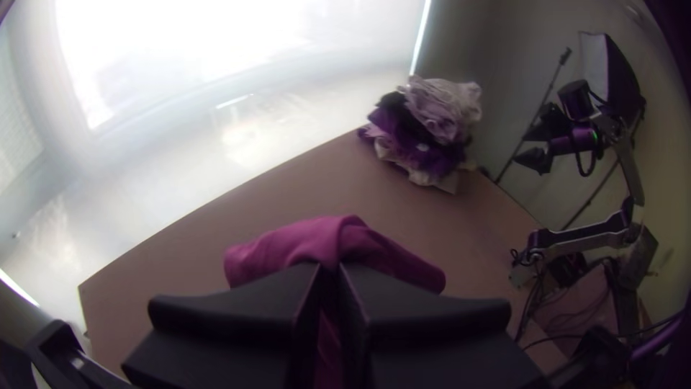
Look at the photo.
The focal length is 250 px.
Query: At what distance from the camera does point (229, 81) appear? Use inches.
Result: 21.4 inches
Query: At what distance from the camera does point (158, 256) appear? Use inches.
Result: 18.3 inches
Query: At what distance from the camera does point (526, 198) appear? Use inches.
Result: 40.7 inches
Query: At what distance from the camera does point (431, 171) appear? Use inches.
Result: 24.7 inches
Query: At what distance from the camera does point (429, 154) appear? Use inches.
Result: 23.9 inches
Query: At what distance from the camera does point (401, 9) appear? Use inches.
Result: 29.2 inches
